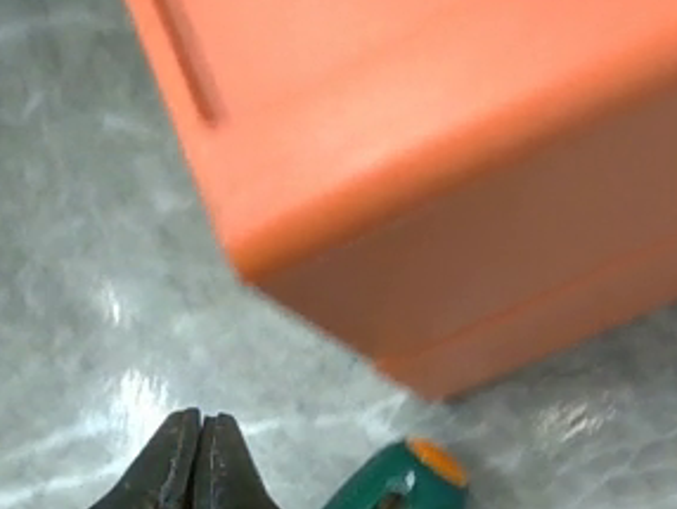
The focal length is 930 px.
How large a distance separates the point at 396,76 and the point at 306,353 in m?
0.15

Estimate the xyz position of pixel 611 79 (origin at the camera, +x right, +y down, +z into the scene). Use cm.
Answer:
(2.5, -1.6, 9.1)

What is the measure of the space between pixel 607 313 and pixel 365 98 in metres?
0.12

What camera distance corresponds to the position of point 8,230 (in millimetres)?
272

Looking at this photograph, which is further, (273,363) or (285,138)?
(273,363)

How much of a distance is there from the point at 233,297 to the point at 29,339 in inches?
2.48

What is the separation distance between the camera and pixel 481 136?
92 millimetres

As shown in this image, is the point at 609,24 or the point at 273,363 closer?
the point at 609,24

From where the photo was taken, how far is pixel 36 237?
269 millimetres

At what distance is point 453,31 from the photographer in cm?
9.4

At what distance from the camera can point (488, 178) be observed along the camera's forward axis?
9.7 cm

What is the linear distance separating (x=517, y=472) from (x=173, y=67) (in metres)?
0.16

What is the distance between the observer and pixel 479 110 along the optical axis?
0.300 feet

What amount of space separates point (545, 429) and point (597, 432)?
0.46 inches

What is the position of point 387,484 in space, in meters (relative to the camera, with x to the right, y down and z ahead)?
(0.010, 0.051, 0.205)

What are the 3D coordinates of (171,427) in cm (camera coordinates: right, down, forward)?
(-2.4, 2.5, 13.4)

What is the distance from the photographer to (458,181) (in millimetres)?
94

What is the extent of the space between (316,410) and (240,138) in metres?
0.15

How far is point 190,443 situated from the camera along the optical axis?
0.12 meters

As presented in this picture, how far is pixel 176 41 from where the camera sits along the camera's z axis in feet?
0.33
